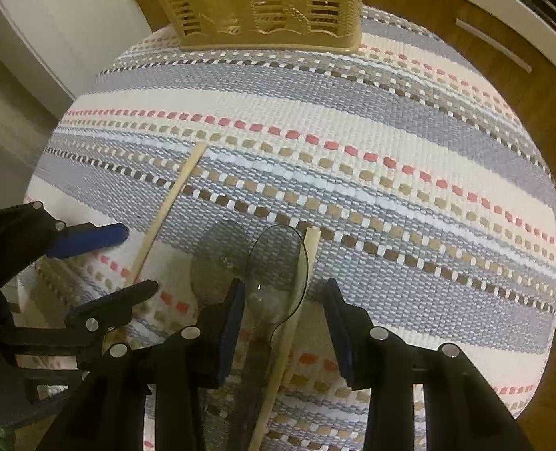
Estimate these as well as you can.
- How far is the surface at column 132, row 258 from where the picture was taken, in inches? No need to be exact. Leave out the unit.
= 6
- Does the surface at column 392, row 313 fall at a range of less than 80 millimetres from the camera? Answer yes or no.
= no
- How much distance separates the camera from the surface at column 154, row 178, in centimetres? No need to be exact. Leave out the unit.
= 16
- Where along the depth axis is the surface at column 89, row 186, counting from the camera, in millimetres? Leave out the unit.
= 171
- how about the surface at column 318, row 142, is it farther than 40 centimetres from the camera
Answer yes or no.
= no
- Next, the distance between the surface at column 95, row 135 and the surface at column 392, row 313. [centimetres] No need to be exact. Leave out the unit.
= 30
